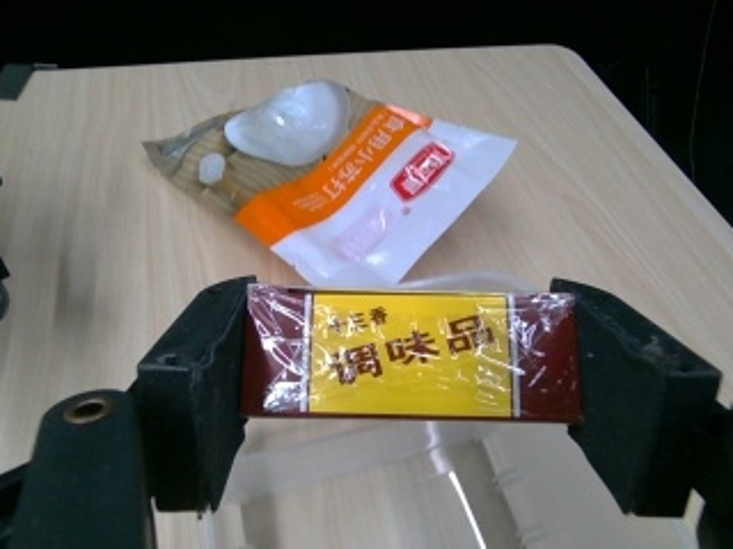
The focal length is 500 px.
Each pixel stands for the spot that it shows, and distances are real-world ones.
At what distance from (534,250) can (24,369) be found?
1.030 ft

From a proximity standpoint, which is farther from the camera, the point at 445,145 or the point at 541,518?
the point at 445,145

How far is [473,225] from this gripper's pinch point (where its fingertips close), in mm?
252

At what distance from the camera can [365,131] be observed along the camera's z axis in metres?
0.327

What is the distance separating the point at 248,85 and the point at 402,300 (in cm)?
38.3

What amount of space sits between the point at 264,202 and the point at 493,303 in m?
0.225

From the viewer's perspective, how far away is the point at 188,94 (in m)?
0.401

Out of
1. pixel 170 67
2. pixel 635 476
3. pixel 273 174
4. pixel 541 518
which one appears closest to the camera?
pixel 635 476

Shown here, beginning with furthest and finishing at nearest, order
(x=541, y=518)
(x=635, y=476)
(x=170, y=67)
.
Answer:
(x=170, y=67)
(x=541, y=518)
(x=635, y=476)

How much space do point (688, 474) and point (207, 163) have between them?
12.13 inches

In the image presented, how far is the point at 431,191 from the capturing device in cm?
29.6

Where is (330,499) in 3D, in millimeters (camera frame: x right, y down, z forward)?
(-17, 106, 233)

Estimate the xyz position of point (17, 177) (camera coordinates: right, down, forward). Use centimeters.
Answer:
(-23.8, -6.6, 33.0)

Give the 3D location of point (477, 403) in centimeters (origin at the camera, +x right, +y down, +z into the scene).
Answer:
(1.9, 2.2, 8.4)

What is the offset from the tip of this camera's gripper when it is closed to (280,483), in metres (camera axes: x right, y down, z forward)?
(-0.046, 0.092, 0.119)

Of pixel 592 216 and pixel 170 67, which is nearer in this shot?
pixel 592 216

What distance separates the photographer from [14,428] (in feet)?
0.772

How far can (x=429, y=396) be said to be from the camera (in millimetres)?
83

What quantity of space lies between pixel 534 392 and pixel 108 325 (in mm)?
256

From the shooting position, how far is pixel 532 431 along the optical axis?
24.9 centimetres

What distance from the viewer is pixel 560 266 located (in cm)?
33.8

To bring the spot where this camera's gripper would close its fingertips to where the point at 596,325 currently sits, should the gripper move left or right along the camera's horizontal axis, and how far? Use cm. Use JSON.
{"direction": "right", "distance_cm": 3.1}

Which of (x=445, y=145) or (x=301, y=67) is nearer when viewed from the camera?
(x=445, y=145)

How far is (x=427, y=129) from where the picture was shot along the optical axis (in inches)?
12.73

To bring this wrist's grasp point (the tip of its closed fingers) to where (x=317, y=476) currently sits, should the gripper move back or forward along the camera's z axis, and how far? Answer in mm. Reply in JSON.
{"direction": "forward", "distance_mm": 124}

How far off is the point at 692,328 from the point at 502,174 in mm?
165

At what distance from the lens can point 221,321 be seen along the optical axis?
3.06 inches
